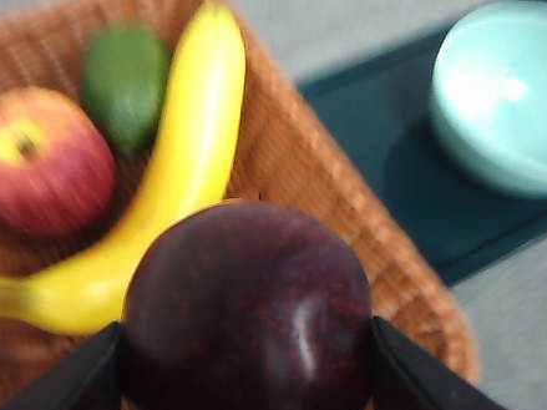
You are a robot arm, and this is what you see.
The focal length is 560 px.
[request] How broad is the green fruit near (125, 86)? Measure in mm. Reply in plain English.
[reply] From the image, the width of the green fruit near (125, 86) is estimated at 46 mm.
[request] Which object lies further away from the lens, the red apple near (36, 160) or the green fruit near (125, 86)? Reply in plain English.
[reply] Comparing the green fruit near (125, 86) and the red apple near (36, 160), the more distant object is the green fruit.
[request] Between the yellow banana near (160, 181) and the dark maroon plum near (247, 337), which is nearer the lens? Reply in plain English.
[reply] Out of the dark maroon plum near (247, 337) and the yellow banana near (160, 181), closest to the camera is the dark maroon plum.
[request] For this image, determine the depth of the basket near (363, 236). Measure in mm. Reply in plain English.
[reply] Relative to the camera, the basket near (363, 236) sits at a depth of 269 mm.
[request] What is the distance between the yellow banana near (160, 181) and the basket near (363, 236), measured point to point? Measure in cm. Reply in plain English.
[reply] Taking depth into account, the yellow banana near (160, 181) and the basket near (363, 236) are 10.3 cm apart.
